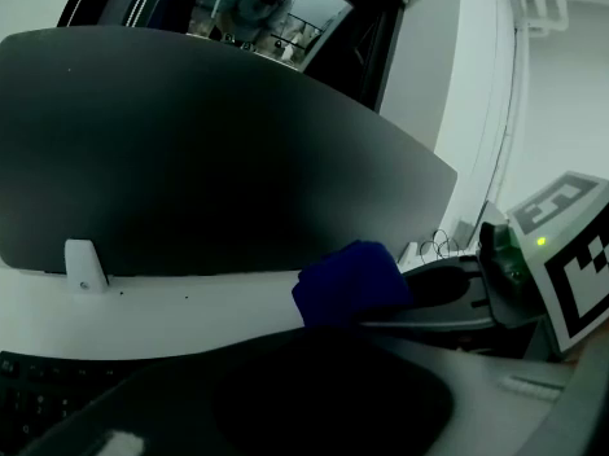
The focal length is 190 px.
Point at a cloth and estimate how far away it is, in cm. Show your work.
Position in the image: (350, 280)
Opposite edges: (294, 300), (398, 269)
Span in the image = √((398 − 294)² + (300 − 269)²) = 109 px
Actual span ≈ 8.7 cm
Distance = focal length × actual span / span in the image = 190 × 8.7 / 109 = 15.2 cm
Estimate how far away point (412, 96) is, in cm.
50.9
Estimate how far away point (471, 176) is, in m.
0.77
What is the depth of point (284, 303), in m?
0.23
